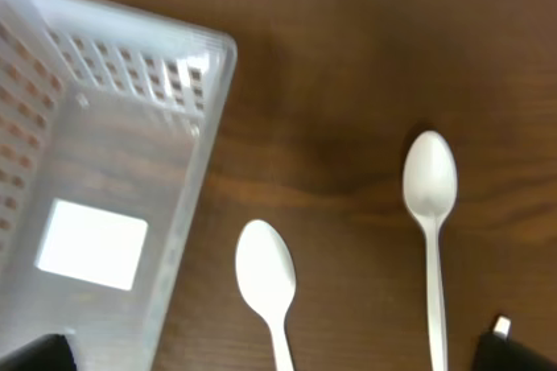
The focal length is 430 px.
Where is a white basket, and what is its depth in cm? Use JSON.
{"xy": [74, 120], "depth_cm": 28.3}
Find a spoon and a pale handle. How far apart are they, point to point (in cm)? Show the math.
Spoon: pixel (429, 164), depth ≈ 28.5 cm
Pale handle: pixel (437, 337), depth ≈ 28.4 cm
Offset in the image plane ≈ 11.5 cm
Depth offset = 28.5 - 28.4 = 0.1 cm
Total distance = √(offset in the image plane² + depth offset²) = √(11.5² + 0.1²) = 11.5 cm
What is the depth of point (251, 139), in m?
0.29
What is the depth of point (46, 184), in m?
0.28
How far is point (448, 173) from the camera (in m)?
0.29
